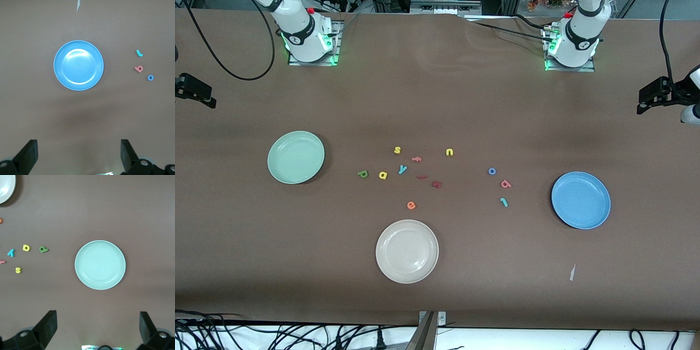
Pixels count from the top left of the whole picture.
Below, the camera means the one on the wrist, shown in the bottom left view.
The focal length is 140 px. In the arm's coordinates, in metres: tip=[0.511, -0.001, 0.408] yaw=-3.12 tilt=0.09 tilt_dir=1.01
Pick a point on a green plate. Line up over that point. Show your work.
Green plate: pixel (100, 265)
Spot straight below the gripper: (109, 258)
Offset right in the picture ~ -0.039 m
Offset up in the picture ~ -0.026 m
Picture right, in the arm's axes = (cos(yaw), sin(yaw)) = (cos(-3.12), sin(-3.12)) = (-1.000, -0.022)
Picture up, in the arm's axes = (-sin(yaw), cos(yaw)) = (0.022, -1.000)
Move = offset right * picture right + offset up * picture up = -0.039 * (-1.000, -0.022) + (-0.026) * (0.022, -1.000) = (0.038, 0.027) m
Target = tip + move = (0.511, -0.001) + (0.038, 0.027) = (0.549, 0.026) m
Length of the move = sqrt(0.038**2 + 0.027**2) = 0.047 m
Already lined up (within 0.02 m)? 0.047 >= 0.02, so no
